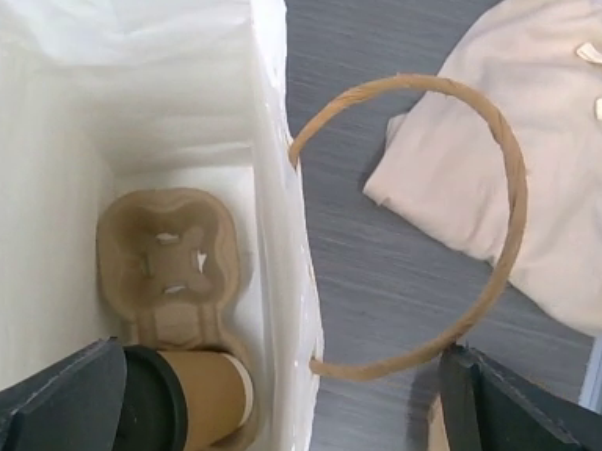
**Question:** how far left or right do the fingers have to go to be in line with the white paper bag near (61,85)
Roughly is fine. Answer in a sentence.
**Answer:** The sideways correction needed to align the end effector with the white paper bag near (61,85) is 12 centimeters left.

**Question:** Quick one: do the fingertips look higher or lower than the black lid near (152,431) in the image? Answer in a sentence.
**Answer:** In the image, the fingertips appear higher than the black lid near (152,431).

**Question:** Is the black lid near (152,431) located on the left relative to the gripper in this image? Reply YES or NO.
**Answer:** YES

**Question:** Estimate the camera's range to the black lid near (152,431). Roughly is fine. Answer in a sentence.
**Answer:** The z-distance from the camera to the black lid near (152,431) is 38 centimeters.

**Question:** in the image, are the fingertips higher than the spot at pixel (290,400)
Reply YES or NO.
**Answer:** YES.

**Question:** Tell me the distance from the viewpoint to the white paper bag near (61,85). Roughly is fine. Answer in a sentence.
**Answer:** Judging by eye, the white paper bag near (61,85) is 32 centimeters from the camera.

